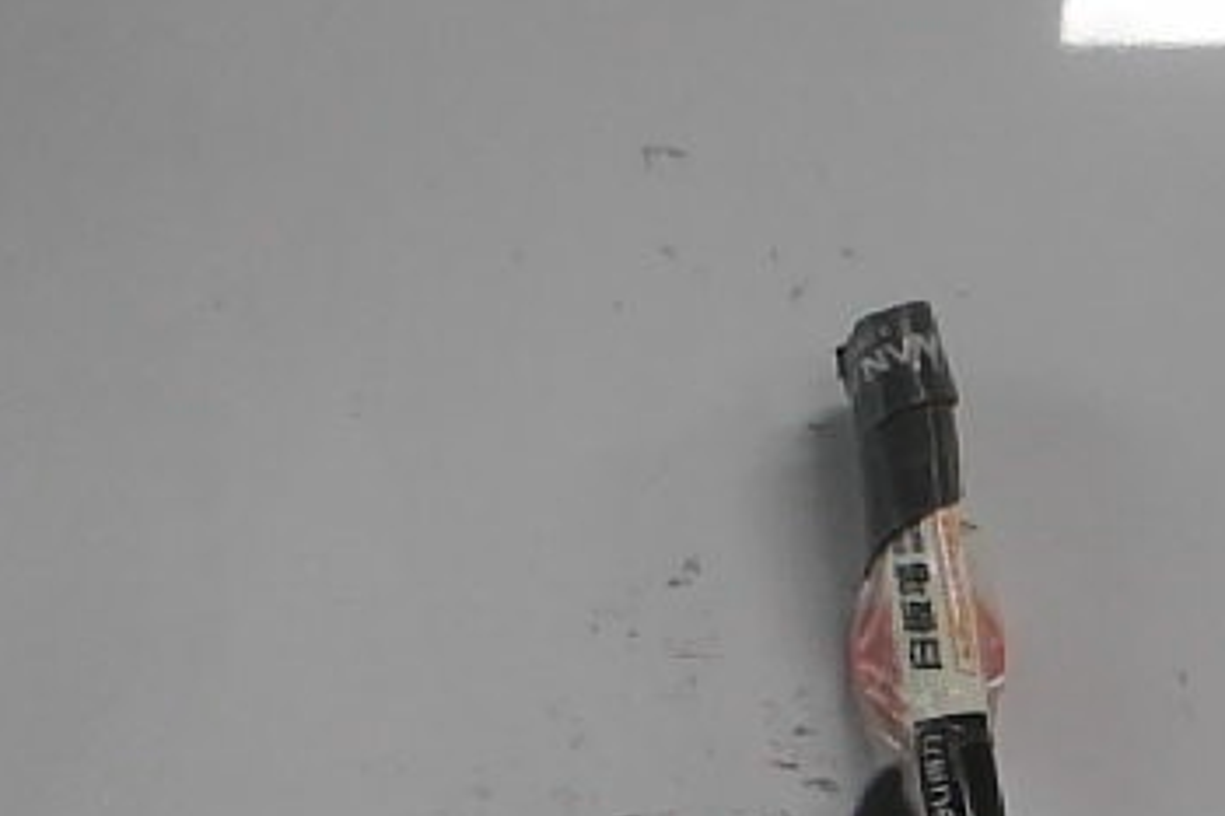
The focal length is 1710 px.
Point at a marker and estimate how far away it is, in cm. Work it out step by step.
Location: (925, 621)
Endpoints: (850, 642), (1001, 635)
Apparent size = sqrt((1001 - 850)**2 + (642 - 635)**2) = 151 px
True size ~ 2.9 cm
Depth = focal length * true size / apparent size = 1710 * 2.9 / 151 = 32.8 cm
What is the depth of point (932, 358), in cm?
32.4
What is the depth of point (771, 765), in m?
0.338
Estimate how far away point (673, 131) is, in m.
0.367
